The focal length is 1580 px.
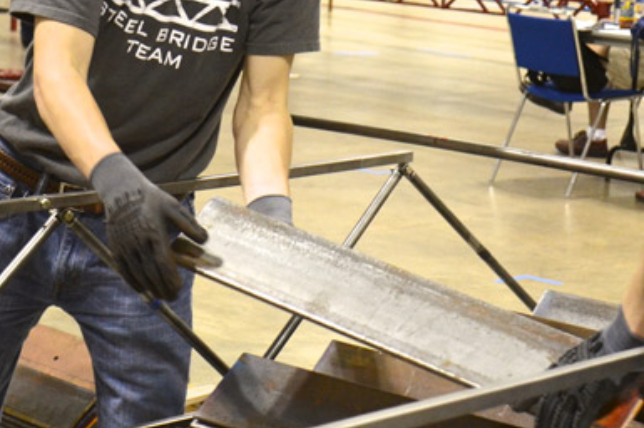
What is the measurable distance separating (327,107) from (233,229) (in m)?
7.71

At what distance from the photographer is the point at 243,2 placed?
112 inches

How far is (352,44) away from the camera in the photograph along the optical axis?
1371 centimetres

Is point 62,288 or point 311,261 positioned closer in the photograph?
point 311,261

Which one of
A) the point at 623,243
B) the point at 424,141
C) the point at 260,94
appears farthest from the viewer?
the point at 623,243

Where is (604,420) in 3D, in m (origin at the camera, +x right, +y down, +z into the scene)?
(0.42, 0.30, 2.32)

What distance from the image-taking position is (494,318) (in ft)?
8.56

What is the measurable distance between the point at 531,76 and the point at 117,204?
20.6 feet

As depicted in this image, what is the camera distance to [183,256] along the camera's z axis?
242 centimetres

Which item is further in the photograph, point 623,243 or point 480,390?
point 623,243

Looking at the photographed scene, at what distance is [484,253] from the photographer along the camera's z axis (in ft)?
11.8

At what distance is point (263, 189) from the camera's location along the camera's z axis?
289 cm

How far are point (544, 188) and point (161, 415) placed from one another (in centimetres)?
557

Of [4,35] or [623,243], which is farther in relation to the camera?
[4,35]

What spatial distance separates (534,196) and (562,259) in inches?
52.2

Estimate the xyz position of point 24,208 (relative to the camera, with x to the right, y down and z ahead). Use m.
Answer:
(-0.53, -0.01, 2.84)

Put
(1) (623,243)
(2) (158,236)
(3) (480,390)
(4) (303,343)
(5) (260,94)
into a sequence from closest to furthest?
1. (3) (480,390)
2. (2) (158,236)
3. (5) (260,94)
4. (4) (303,343)
5. (1) (623,243)

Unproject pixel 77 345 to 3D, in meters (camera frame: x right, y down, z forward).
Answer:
(-0.66, 0.35, 4.32)

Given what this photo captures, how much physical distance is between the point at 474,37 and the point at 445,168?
660cm

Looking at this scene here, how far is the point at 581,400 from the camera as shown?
220 cm

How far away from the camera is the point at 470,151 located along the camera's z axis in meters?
3.68

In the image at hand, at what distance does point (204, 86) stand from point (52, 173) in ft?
1.07

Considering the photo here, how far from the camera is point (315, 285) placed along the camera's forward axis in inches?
94.6
